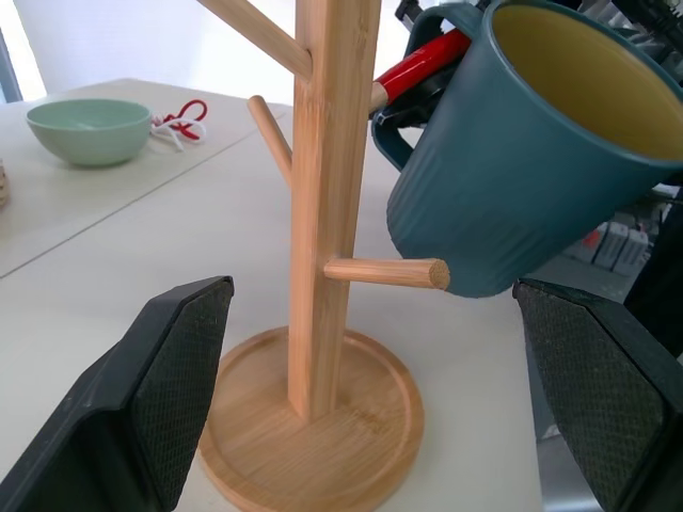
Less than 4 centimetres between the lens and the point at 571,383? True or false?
false
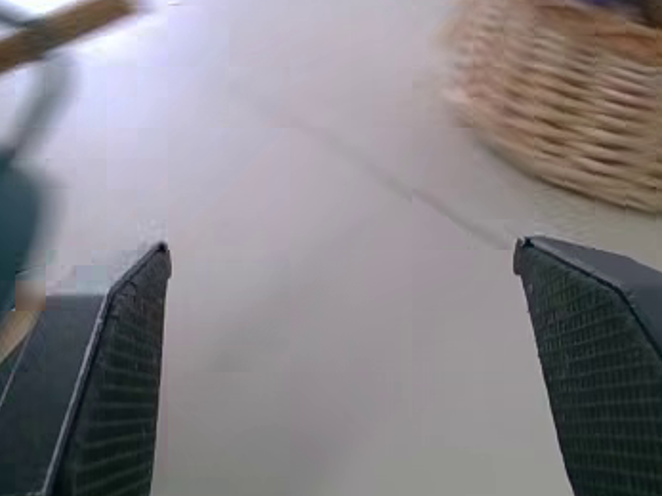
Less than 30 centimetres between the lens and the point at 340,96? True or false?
false
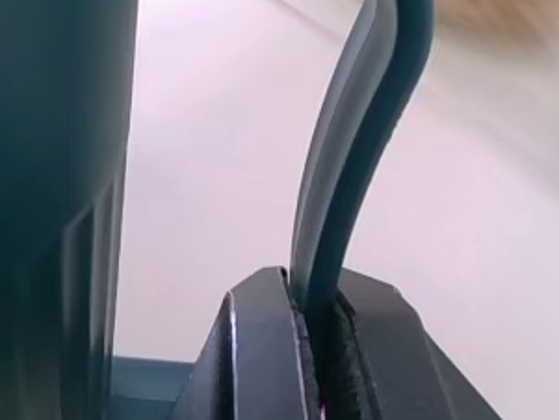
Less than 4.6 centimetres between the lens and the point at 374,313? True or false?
false
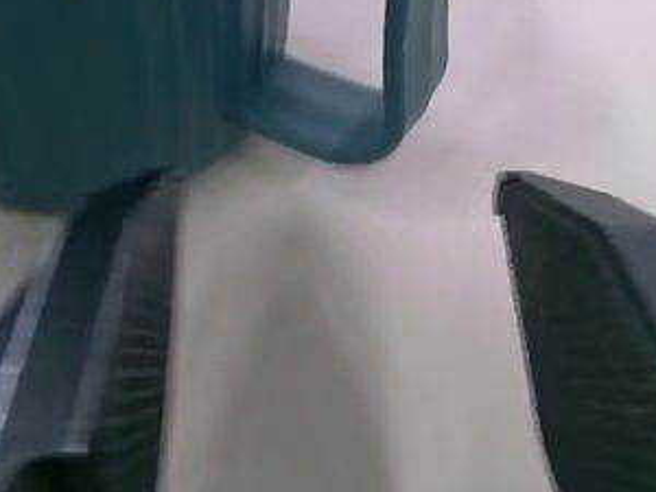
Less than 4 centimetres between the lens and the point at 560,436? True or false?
false
